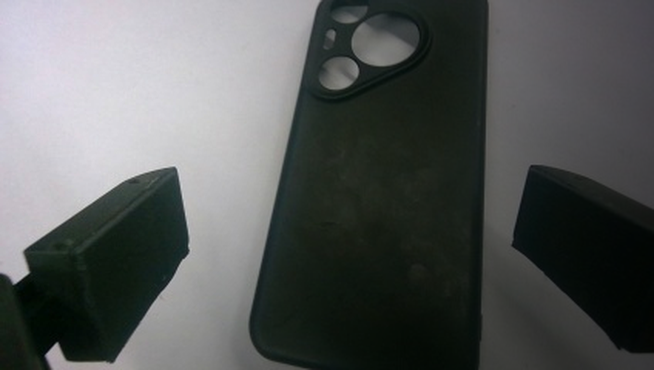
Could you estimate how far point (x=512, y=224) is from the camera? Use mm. about 122 mm
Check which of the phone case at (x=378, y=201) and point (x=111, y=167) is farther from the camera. point (x=111, y=167)
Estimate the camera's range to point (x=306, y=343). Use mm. about 114 mm
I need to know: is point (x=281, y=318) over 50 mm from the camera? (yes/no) yes
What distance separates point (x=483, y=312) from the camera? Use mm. about 114 mm
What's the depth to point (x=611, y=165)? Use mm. about 122 mm
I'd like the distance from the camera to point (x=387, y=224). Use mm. about 121 mm
